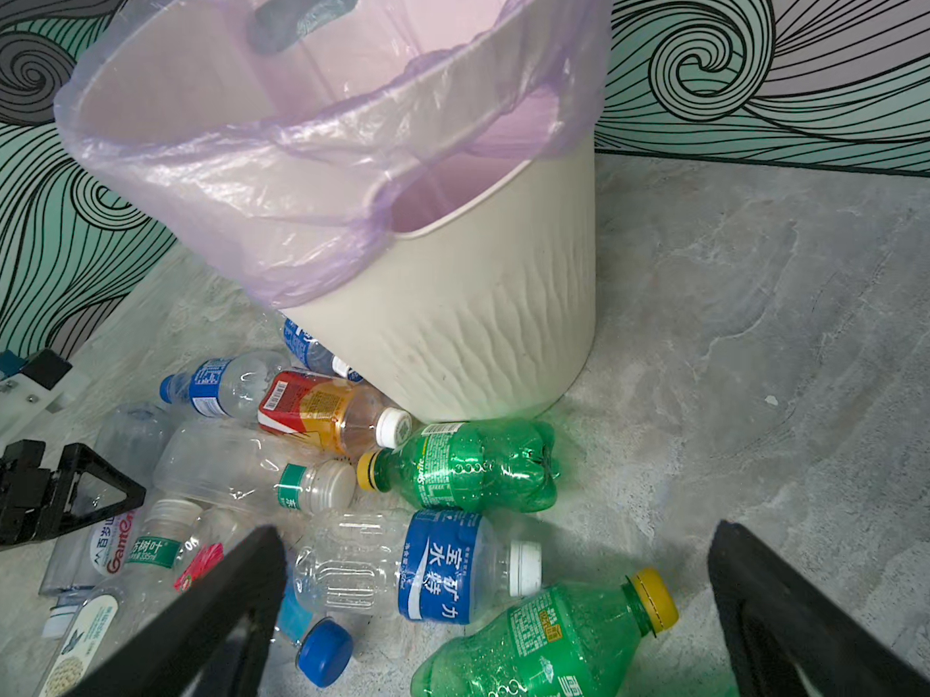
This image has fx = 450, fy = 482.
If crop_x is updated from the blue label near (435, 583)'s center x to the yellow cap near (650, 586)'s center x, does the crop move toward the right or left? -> right
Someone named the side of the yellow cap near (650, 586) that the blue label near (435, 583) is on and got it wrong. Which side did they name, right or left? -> right
